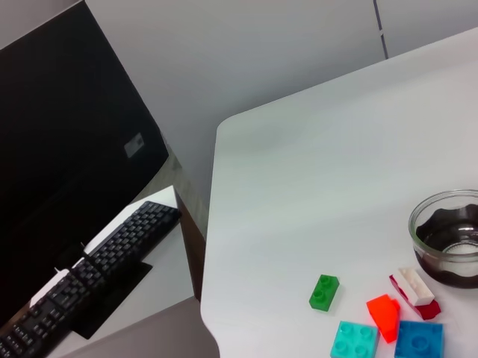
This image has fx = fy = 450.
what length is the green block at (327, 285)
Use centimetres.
3.2
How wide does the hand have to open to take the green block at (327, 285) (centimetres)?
1.8
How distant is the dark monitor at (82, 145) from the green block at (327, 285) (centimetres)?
55.0
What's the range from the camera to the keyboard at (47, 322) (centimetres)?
79.2
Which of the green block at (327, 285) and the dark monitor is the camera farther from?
dark monitor
